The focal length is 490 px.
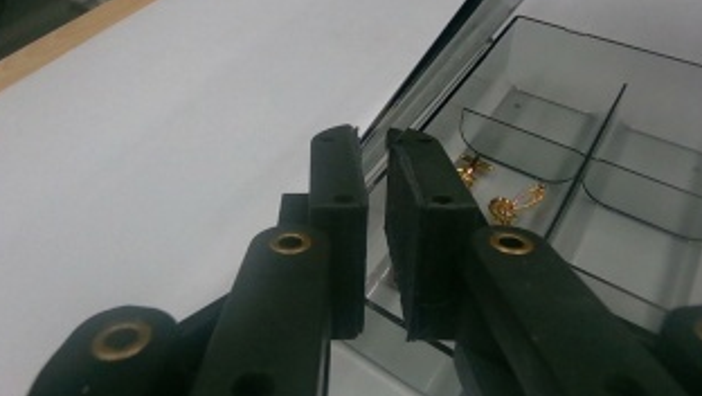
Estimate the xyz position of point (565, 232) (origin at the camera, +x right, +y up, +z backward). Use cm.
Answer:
(9.4, -1.5, -21.6)

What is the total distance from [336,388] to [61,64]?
0.282m

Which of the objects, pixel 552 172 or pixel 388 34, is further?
pixel 388 34

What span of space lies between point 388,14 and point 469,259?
30.2 cm

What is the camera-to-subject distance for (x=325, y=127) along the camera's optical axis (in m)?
0.269

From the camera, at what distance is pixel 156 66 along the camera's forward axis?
1.022 feet

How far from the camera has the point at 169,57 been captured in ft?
1.041

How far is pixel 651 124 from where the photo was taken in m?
0.251

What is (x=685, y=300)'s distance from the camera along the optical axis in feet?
0.640

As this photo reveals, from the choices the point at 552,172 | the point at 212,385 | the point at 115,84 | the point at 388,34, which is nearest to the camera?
the point at 212,385

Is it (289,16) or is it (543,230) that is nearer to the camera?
(543,230)

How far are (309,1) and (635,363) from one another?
1.158ft

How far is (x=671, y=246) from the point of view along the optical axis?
0.211 m

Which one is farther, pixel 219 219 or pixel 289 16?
pixel 289 16

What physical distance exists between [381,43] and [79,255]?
0.217 meters

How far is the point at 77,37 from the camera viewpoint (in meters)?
0.372

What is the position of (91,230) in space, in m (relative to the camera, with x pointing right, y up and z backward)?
(-0.123, -0.015, -0.228)

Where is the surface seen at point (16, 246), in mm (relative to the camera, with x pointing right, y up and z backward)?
(-155, -22, -222)

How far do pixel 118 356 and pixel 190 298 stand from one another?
5.97 inches

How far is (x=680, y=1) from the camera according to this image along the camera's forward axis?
343 mm

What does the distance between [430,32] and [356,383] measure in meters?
0.238

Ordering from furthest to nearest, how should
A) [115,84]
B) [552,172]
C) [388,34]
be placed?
1. [388,34]
2. [115,84]
3. [552,172]

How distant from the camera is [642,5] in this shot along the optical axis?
1.115 feet
